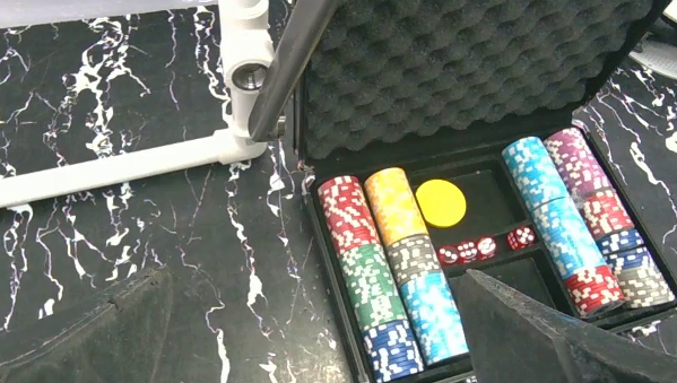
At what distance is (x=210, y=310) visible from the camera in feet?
1.360

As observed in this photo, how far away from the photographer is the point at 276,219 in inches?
18.15

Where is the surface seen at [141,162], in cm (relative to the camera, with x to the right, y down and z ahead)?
(-18.6, -2.7, 45.6)

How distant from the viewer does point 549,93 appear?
475 millimetres

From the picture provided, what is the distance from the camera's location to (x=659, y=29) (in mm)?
589

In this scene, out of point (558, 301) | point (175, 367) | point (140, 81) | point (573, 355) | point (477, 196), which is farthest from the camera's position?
point (140, 81)

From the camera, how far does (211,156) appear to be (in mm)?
466

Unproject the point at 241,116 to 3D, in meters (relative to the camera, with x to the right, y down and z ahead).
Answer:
(-0.083, -0.063, 0.417)

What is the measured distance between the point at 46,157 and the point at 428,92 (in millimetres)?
369

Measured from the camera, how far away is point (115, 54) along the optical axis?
1.769 ft

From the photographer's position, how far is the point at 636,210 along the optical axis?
464mm

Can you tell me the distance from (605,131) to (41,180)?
1.895ft

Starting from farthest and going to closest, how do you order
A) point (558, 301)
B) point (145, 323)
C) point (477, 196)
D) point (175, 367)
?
point (477, 196) > point (558, 301) > point (175, 367) > point (145, 323)

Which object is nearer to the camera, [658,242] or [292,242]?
[292,242]

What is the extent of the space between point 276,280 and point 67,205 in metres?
0.211

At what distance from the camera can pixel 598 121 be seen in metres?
0.554

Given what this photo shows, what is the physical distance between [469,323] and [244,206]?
353 mm

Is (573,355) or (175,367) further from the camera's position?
(175,367)

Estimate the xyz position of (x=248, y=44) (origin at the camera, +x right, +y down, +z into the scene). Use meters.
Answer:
(-0.062, -0.099, 0.336)

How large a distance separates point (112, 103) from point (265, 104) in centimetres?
26.1

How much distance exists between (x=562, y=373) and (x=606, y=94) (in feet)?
1.877

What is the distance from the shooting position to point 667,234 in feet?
1.615
